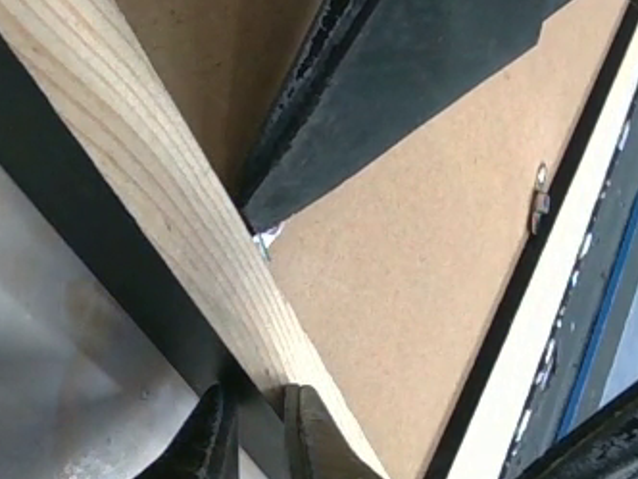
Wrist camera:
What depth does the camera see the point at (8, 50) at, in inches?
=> 3.5 inches
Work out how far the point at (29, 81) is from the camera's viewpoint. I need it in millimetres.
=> 92 millimetres
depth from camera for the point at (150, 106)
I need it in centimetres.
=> 10.7 centimetres
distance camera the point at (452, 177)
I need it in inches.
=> 8.8 inches
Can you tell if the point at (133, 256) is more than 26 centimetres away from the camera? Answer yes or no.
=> no
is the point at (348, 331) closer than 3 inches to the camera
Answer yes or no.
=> no
